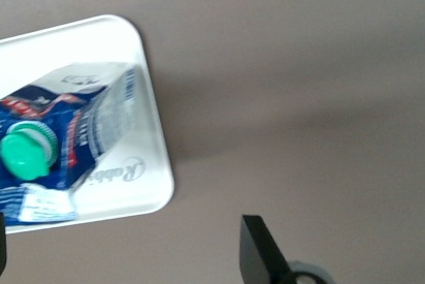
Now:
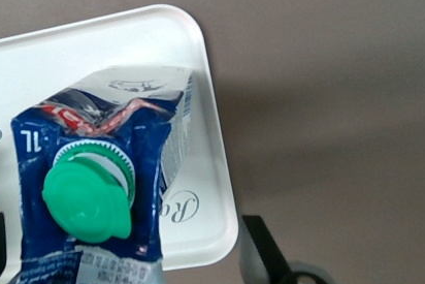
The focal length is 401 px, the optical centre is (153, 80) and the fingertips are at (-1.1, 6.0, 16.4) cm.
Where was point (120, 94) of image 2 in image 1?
[66, 87]
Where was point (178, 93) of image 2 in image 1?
[101, 87]
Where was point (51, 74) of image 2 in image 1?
[27, 69]
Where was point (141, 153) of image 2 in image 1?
[59, 128]
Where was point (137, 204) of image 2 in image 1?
[59, 158]
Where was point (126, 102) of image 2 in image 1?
[61, 97]
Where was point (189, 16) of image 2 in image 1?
[129, 23]
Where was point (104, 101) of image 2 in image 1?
[52, 93]
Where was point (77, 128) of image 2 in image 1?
[23, 114]
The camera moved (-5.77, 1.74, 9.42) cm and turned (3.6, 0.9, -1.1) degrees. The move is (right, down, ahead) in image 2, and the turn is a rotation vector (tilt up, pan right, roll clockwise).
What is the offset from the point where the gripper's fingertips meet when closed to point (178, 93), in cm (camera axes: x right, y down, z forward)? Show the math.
Match in image 1: (101, 87)
Lens distortion: small
With the camera's turn undone = (101, 87) rotated by (-3.6, -0.9, 1.1) degrees = (94, 111)
Shift in x = 94 - 178 = -84 px
Pixels from centre = 94 - 153 = -59 px
Depth = (focal length × move right - pixels from centre × move ahead) / shift = (401 × (-5.77) - (-59) × 9.42) / (-84) = (-2313.77 - (-555.78)) / (-84) = -1757.99 / (-84) = 20.9 cm
Right of the camera = (x - centre x) × depth / focal length = (178 - 153) × 20.9 / 401 = 1.3 cm
Down from the camera = (y - centre y) × depth / focal length = (93 - 80) × 20.9 / 401 = 0.7 cm
From the fingertips = (right, down, depth) - fingertips = (1.3, 0.7, 20.9) - (-1.1, 6.0, 16.4) = (2.4, -5.3, 4.5) cm
Between the fingers? no
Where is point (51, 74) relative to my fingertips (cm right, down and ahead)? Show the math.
Match in image 1: (27, 69)
Lens distortion: small
With the camera's turn undone = (27, 69) rotated by (-3.6, -0.9, 1.1) degrees = (20, 92)
Shift in x = 20 - 51 = -31 px
Pixels from centre = 20 - 153 = -133 px
Depth = (focal length × move right - pixels from centre × move ahead) / shift = (401 × (-5.77) - (-133) × 9.42) / (-31) = (-2313.77 - (-1252.86)) / (-31) = -1060.91 / (-31) = 34.2 cm
Right of the camera = (x - centre x) × depth / focal length = (51 - 153) × 34.2 / 401 = -8.7 cm
Down from the camera = (y - centre y) × depth / focal length = (74 - 80) × 34.2 / 401 = -0.5 cm
From the fingertips = (right, down, depth) - fingertips = (-8.7, -0.5, 34.2) - (-1.1, 6.0, 16.4) = (-7.6, -6.5, 17.8) cm
Between the fingers? no
